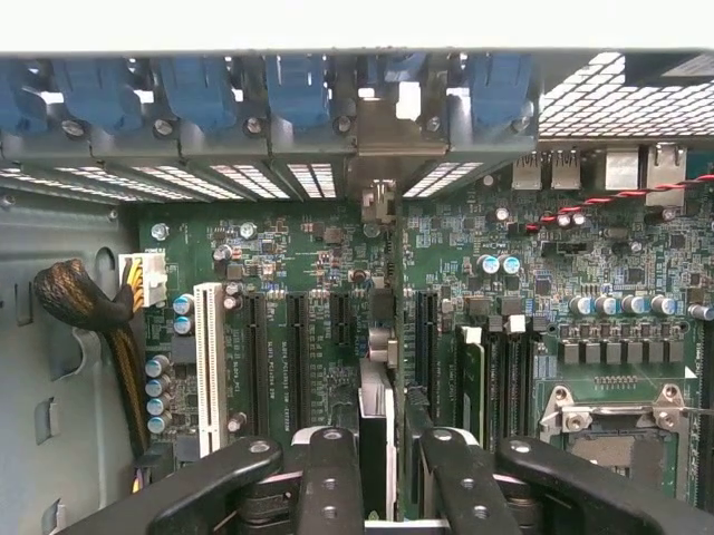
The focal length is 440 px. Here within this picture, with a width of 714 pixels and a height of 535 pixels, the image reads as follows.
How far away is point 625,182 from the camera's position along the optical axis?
0.183m

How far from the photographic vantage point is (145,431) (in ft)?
0.687

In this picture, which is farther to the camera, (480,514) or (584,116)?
(584,116)

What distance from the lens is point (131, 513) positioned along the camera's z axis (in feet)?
0.250

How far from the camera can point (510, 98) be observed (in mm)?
89

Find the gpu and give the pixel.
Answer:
(379, 368)

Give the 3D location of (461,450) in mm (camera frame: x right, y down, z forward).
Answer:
(25, 41, 102)

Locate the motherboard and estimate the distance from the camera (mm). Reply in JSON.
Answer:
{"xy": [312, 256], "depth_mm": 210}

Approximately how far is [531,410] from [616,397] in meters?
0.045

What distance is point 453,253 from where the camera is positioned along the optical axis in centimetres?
21.1

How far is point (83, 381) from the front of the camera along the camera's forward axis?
0.573 ft

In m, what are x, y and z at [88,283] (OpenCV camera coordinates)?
(-0.090, 0.004, 0.146)

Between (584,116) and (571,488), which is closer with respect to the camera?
(571,488)

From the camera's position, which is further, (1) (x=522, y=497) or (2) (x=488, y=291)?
(2) (x=488, y=291)

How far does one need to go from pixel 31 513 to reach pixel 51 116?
133 mm

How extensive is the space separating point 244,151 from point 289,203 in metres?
0.108

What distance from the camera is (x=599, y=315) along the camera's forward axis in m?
0.214

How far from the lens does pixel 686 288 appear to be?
0.703ft

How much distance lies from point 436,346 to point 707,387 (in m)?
0.138
